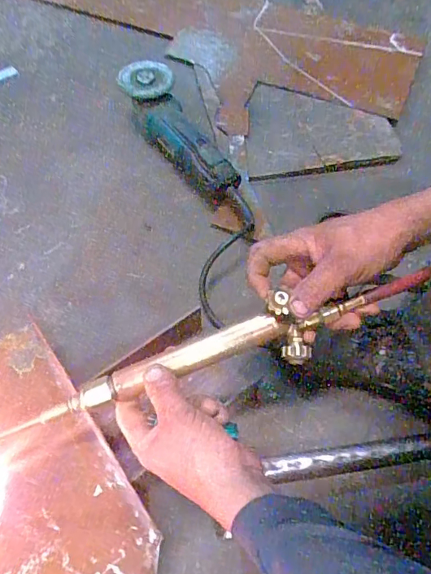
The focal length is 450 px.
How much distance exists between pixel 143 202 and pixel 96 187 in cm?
9.8

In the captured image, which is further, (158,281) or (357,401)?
(158,281)

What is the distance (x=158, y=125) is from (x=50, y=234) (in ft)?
0.839

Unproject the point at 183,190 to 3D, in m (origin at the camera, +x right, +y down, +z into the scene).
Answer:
(-0.052, -0.155, 0.729)

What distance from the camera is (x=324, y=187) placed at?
0.788 metres

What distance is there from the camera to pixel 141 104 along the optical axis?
0.773 m

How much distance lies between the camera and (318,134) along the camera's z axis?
827 mm

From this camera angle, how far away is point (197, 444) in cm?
34.8

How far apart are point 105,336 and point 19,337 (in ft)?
0.452

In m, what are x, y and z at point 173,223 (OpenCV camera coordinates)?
(-0.067, -0.101, 0.731)

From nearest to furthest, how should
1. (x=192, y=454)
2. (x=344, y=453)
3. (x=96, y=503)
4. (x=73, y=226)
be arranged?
(x=192, y=454) < (x=96, y=503) < (x=344, y=453) < (x=73, y=226)

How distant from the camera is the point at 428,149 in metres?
0.795

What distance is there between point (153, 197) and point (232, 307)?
0.753ft

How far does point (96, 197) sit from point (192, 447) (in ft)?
1.749

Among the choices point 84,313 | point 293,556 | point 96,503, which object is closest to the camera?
point 293,556

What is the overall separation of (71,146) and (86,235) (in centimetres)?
19.8

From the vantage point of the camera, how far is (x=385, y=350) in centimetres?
52.7

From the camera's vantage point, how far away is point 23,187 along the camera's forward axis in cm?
76.9

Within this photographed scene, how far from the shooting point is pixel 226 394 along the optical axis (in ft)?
1.932

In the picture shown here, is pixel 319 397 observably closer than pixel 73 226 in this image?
Yes

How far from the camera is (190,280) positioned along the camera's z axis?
0.700 m

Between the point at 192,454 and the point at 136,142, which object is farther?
the point at 136,142

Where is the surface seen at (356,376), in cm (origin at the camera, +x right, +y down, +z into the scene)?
(17.2, 10.9, 55.5)
